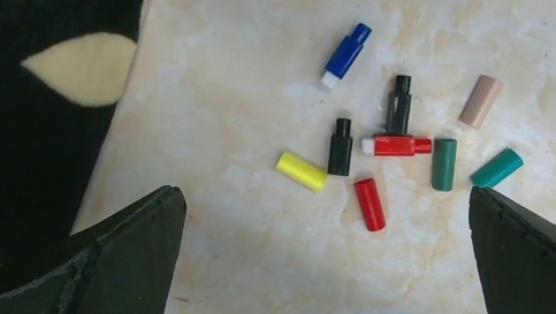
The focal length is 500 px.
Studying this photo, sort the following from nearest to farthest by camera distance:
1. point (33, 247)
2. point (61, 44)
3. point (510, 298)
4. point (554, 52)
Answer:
point (510, 298) → point (61, 44) → point (554, 52) → point (33, 247)

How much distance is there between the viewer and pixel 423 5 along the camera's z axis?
0.278 metres

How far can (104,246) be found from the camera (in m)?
0.102

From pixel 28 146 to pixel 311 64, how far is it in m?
0.156

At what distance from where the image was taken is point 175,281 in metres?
0.328

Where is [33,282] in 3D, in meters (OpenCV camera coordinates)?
(-0.038, 0.020, 0.083)

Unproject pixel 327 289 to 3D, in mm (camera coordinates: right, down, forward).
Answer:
(32, 83, 315)

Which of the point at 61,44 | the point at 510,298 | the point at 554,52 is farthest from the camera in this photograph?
the point at 554,52

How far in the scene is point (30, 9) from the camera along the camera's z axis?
23.1cm

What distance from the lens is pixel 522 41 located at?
27.3 cm

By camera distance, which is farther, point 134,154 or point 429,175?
point 134,154

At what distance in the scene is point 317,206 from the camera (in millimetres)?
307

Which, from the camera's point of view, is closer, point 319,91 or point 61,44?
point 61,44

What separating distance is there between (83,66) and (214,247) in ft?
0.436

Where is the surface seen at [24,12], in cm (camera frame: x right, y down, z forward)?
(-11.2, -6.5, 22.8)

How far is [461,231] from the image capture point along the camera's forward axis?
0.297 meters

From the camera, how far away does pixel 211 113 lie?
30.7 cm

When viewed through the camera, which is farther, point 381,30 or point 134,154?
point 134,154

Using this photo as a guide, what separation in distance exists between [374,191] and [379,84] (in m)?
0.064

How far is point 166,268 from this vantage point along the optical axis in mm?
140

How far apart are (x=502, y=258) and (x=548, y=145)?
19.7 cm

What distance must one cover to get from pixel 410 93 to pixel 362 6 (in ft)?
0.191

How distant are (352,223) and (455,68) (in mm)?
112
